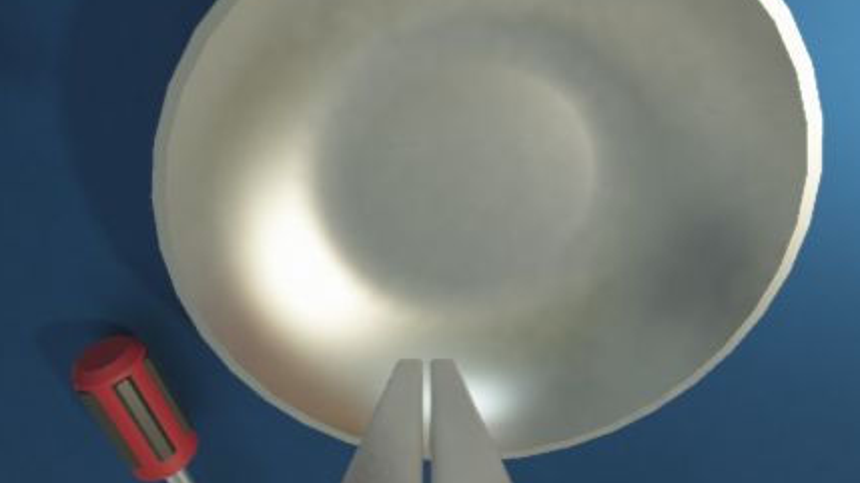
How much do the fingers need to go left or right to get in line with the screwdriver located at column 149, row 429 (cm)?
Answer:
8.5 cm left
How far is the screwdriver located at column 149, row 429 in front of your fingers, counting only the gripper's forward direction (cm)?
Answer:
7.1 cm
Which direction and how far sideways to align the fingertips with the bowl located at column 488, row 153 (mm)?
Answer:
17 mm right
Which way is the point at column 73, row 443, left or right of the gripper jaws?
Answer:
left
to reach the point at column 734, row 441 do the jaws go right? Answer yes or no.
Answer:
yes
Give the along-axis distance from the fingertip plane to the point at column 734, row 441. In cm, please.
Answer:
10.1 cm
